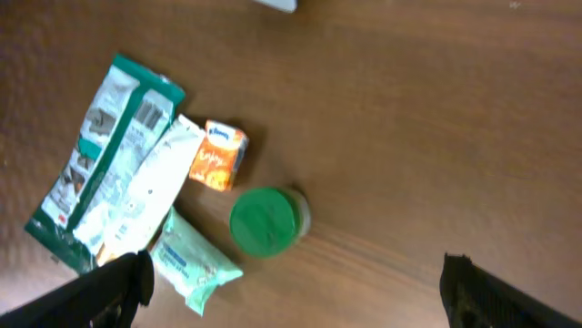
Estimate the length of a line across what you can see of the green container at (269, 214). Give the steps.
True size ~ 6.3 cm
Edges: (270, 188), (270, 256)
Size in pixels = 256 - 188 = 68 px
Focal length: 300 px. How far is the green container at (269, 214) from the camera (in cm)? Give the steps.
Depth = focal length * true size / size in pixels = 300 * 6.3 / 68 = 27.8 cm
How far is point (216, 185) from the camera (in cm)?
35.5
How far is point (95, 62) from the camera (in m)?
0.456
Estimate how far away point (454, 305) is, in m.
0.087
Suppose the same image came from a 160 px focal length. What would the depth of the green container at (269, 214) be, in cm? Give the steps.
Depth = focal length * true size / size in pixels = 160 * 6.3 / 68 = 14.8 cm
